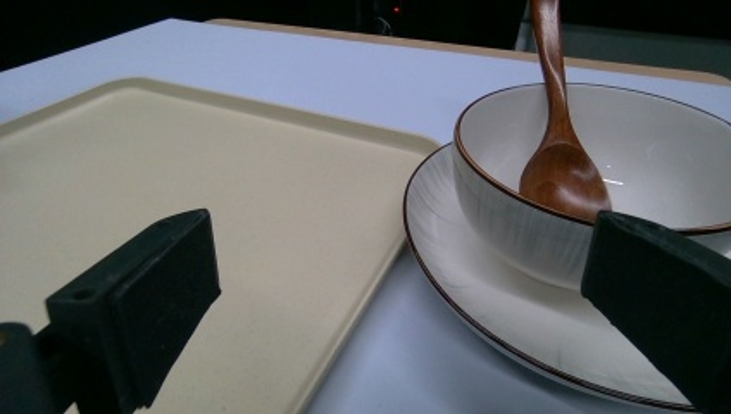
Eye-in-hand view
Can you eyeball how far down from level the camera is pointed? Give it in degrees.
40°.
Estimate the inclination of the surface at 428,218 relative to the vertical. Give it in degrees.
46°.
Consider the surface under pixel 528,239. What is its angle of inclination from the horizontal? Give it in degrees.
81°.
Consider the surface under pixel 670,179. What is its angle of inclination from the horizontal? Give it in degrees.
63°.
